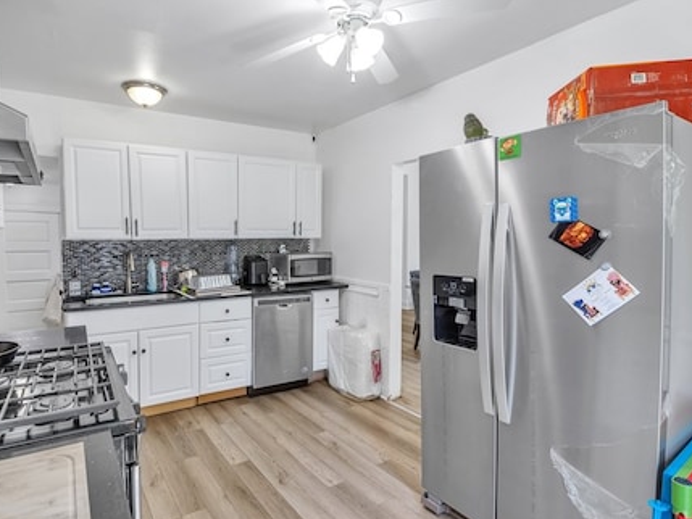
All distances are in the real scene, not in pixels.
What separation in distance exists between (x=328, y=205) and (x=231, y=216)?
105 centimetres

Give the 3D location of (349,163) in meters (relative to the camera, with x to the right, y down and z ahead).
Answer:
(0.00, -0.92, 3.82)

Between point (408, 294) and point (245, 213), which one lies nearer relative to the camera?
point (245, 213)

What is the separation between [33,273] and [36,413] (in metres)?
2.60

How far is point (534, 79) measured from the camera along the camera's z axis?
2422 millimetres

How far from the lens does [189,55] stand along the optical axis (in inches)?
89.0

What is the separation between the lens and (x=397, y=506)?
7.21ft

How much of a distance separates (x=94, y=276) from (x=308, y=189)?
211cm

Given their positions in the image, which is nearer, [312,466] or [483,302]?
[483,302]

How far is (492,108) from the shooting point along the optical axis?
2626mm

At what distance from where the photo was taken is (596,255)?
1.57 metres

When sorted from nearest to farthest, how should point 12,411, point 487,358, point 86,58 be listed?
point 12,411 < point 487,358 < point 86,58

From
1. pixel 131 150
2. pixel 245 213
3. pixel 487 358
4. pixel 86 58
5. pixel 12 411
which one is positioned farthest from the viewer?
pixel 245 213

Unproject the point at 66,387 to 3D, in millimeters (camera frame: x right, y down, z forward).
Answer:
(-818, 373, 1087)

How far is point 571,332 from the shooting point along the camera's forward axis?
64.9 inches

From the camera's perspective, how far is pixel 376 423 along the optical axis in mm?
3105

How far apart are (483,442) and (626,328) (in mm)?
787

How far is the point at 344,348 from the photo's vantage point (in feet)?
11.7

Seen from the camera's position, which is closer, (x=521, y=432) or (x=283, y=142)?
(x=521, y=432)

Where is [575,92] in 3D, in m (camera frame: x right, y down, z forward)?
(0.91, -0.69, 1.78)

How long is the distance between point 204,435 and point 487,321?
2052 millimetres

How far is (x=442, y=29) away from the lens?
84.5 inches

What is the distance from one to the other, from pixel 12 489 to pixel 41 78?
284 cm
